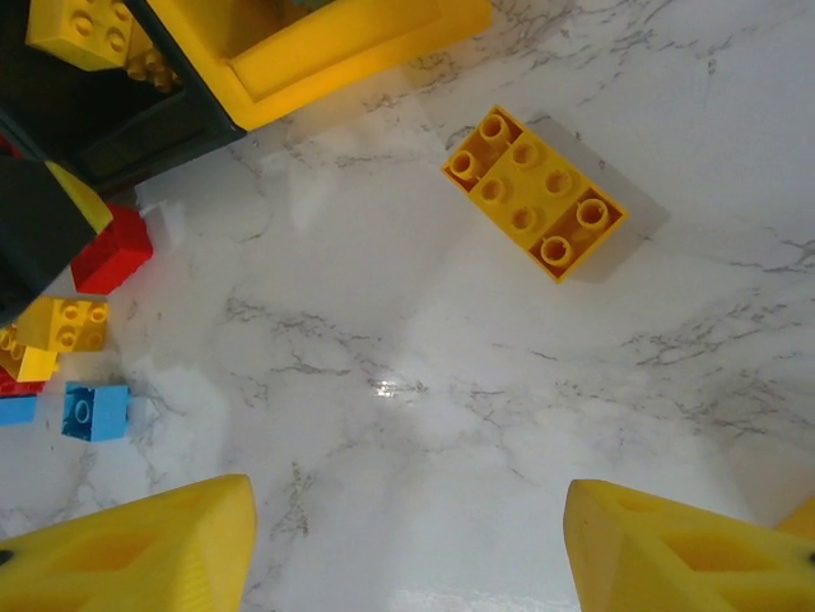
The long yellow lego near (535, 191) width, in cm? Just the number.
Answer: 3.1
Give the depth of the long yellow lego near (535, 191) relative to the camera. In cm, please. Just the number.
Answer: 17.1
